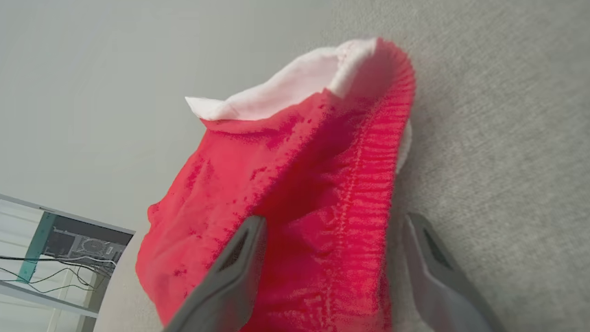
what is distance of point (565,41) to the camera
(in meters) 0.080 m.
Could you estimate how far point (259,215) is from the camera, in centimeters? The depth is 11.6 cm.
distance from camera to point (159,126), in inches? About 29.2 in from the camera.
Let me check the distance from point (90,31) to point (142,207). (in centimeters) Around 46.6 cm, point to point.
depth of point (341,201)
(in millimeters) Roughly 107 mm.
